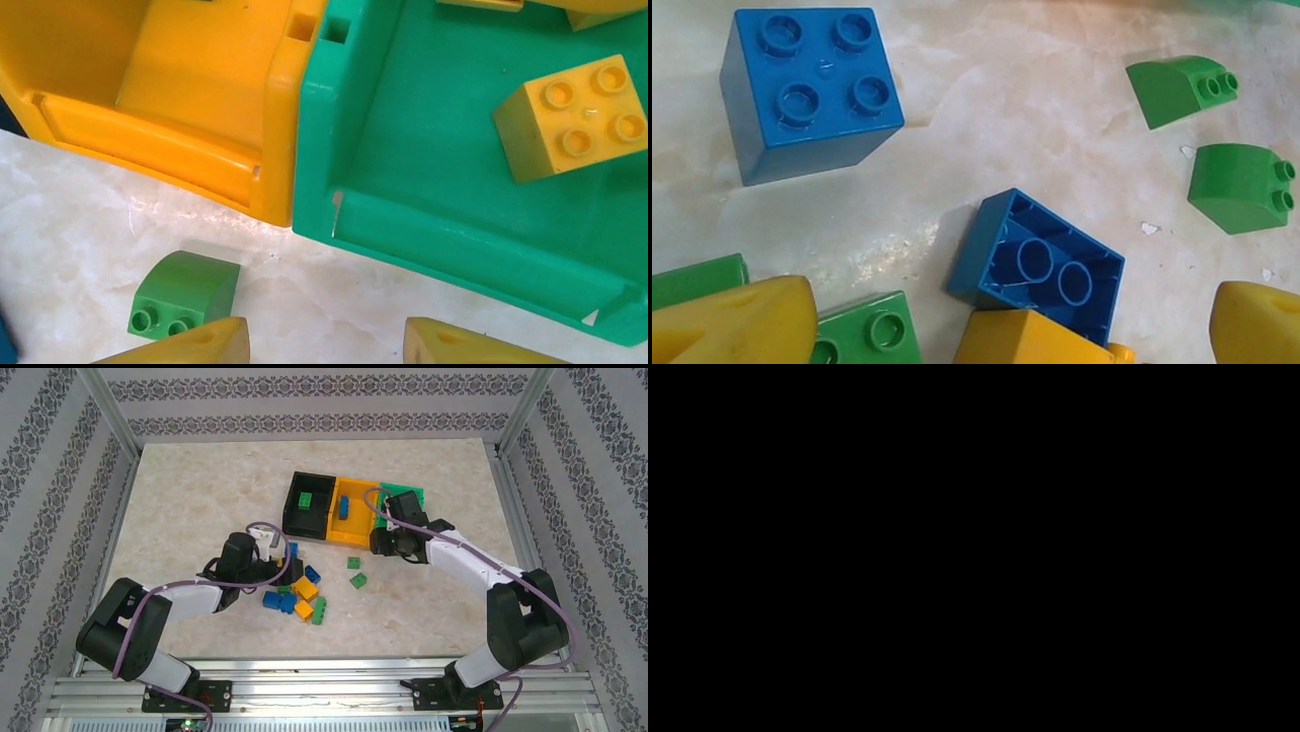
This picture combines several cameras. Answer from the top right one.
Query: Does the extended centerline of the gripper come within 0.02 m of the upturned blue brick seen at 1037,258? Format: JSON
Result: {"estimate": false}
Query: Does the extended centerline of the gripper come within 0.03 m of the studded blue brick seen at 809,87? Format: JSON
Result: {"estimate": false}
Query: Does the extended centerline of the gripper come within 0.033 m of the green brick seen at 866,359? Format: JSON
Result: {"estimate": false}
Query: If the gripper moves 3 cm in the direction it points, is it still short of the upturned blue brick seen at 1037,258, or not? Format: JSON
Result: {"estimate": true}
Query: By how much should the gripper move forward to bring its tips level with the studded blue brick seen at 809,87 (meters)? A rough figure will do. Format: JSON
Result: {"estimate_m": 0.03}
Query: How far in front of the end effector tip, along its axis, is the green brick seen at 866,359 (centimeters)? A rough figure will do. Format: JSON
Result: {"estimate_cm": 1}
